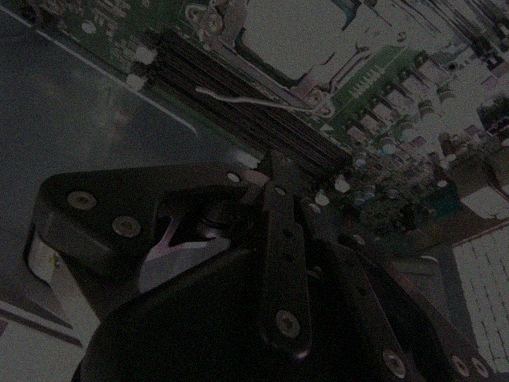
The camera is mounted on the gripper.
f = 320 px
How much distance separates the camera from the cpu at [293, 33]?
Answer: 16.2 centimeters.
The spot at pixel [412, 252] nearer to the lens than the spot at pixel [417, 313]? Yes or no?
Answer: No.
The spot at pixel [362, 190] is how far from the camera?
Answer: 24.0 centimeters.
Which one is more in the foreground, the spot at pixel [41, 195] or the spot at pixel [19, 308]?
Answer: The spot at pixel [41, 195].
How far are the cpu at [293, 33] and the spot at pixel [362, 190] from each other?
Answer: 12.9 centimeters.
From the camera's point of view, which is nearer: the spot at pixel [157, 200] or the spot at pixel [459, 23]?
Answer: The spot at pixel [157, 200].
